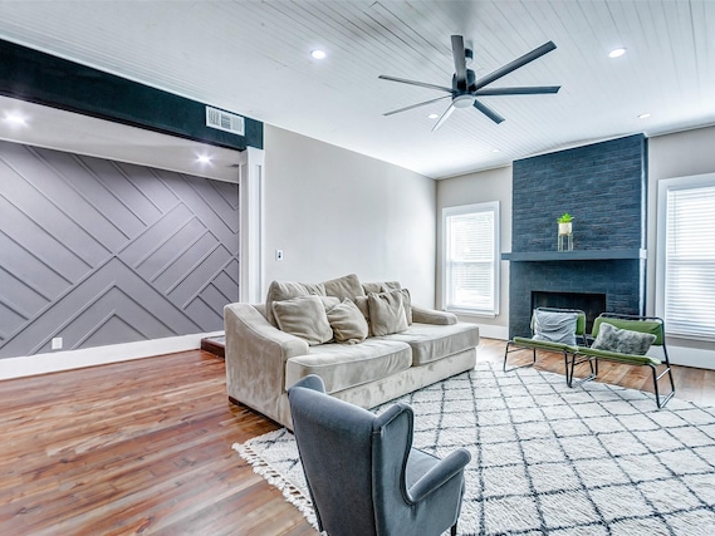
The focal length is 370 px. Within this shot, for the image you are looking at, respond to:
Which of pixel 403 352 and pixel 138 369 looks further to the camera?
pixel 138 369

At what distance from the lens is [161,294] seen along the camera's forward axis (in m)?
5.02

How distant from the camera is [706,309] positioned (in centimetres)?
404

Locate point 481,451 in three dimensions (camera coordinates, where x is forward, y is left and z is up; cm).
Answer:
(223, -76, -112)

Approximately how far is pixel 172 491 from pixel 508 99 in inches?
157

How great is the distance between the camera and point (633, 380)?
358 cm

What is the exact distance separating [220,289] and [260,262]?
1937 millimetres

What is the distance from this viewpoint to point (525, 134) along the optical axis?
4466 millimetres

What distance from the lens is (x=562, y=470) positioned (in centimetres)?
201

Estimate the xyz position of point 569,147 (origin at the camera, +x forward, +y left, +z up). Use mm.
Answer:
(4918, -2882, 1632)

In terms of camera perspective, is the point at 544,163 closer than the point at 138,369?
No

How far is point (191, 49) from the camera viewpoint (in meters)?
2.74

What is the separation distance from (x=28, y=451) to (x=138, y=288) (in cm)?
275

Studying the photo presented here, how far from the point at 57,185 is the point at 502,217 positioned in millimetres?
5888

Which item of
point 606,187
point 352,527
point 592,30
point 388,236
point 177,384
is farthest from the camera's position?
point 388,236

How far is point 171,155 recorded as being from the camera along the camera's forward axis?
4.47 m

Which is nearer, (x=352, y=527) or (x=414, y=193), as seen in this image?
(x=352, y=527)

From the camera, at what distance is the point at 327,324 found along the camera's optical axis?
319 cm

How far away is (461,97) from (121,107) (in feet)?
9.00

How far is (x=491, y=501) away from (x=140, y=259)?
4822mm

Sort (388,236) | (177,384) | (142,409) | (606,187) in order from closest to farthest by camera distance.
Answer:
1. (142,409)
2. (177,384)
3. (606,187)
4. (388,236)

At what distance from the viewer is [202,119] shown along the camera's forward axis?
11.9 feet

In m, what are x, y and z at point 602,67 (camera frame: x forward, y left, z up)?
(2.89, -1.96, 1.60)
